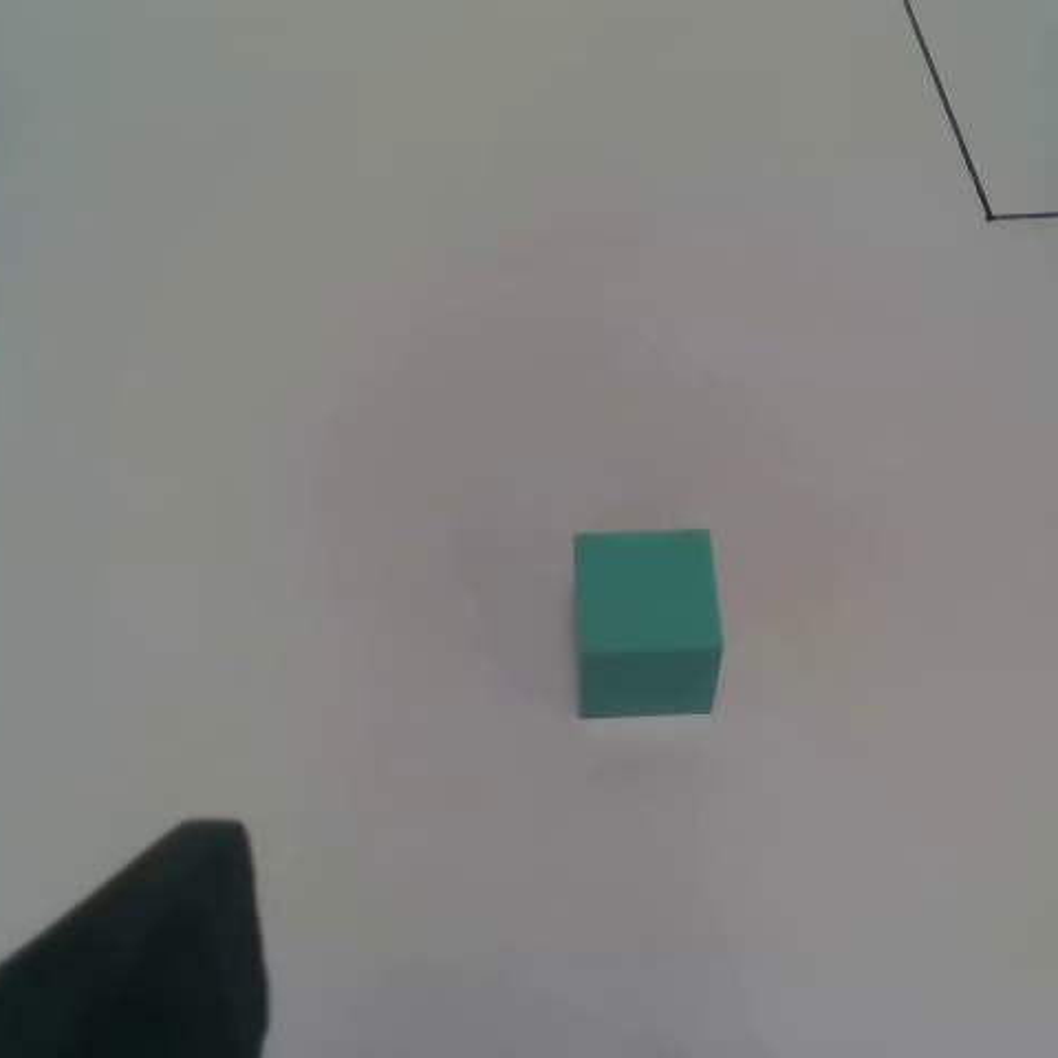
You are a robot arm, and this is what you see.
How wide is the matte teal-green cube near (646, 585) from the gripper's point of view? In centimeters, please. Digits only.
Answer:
3.5
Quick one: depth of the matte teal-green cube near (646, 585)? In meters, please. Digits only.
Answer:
0.337
